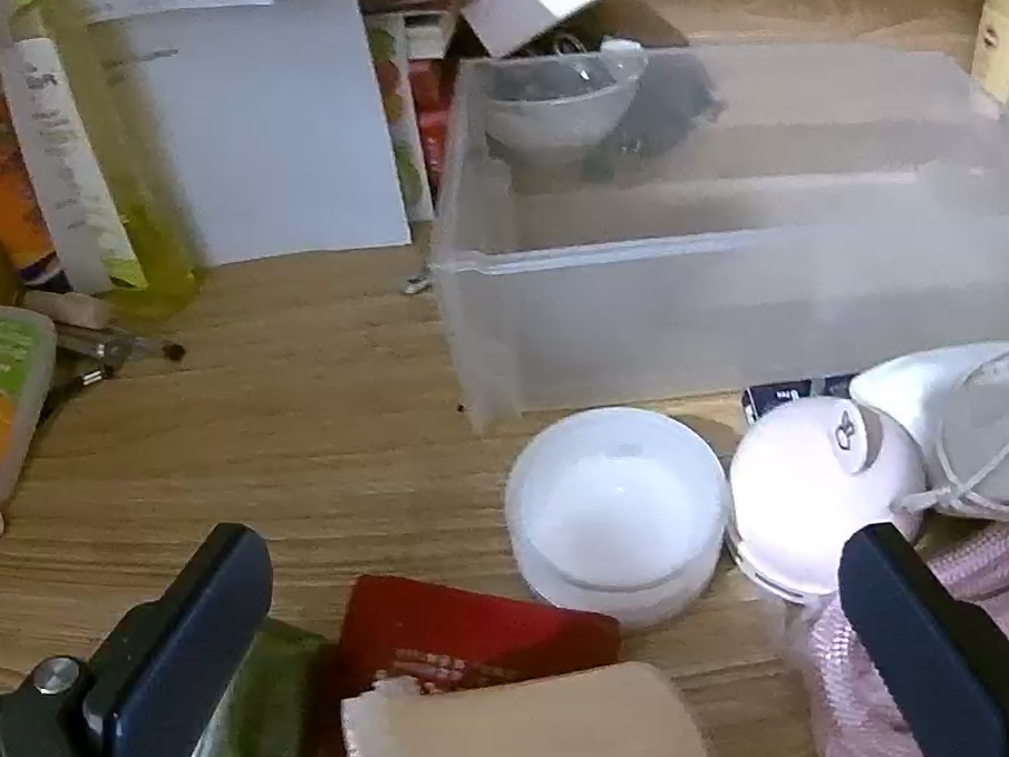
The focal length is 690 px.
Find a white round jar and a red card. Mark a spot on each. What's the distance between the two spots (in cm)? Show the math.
White round jar: pixel (618, 507), depth ≈ 18.7 cm
Red card: pixel (467, 641), depth ≈ 16.9 cm
Offset across the image ≈ 5.3 cm
Depth offset = 18.7 − 16.9 = 1.8 cm
Total distance = √(offset across the image² + depth offset²) = √(5.3² + 1.8²) = 5.6 cm
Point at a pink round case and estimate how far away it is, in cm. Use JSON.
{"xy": [824, 496], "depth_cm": 17.3}
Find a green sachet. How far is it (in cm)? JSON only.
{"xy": [255, 730], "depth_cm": 13.8}
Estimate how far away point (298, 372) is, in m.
0.278
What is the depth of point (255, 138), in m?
0.296
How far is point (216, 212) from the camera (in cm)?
32.2
